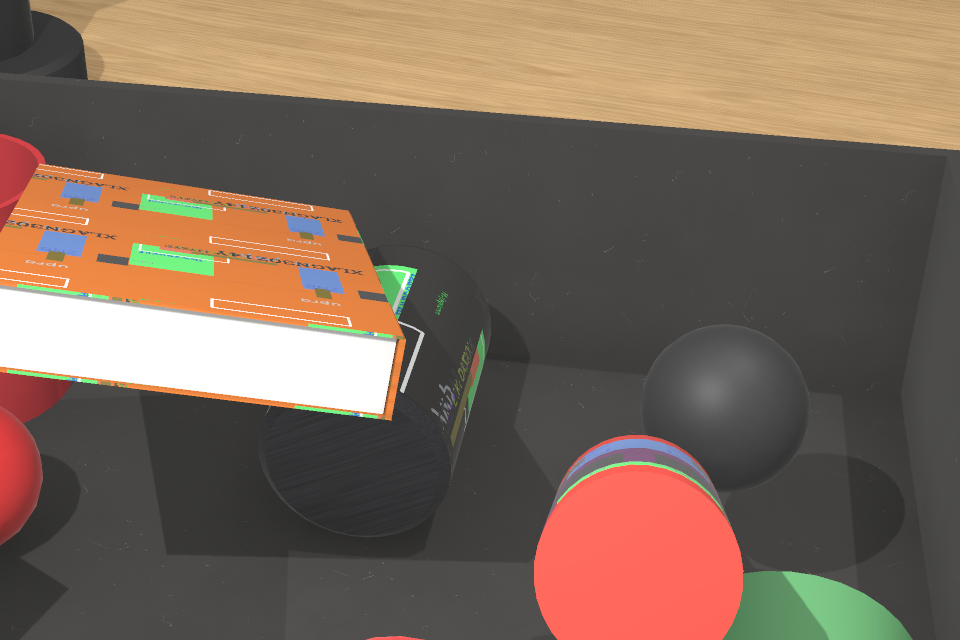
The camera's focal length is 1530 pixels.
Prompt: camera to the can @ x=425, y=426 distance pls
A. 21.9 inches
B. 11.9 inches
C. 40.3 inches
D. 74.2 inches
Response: A.

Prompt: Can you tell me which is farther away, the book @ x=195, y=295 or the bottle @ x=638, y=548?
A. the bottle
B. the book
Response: B.

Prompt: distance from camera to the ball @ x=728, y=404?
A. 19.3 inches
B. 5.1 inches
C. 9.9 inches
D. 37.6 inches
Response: A.

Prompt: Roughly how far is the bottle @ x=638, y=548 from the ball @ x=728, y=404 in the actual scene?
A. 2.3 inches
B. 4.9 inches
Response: B.

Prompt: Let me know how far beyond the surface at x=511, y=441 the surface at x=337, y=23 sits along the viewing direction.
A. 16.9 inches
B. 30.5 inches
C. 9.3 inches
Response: A.

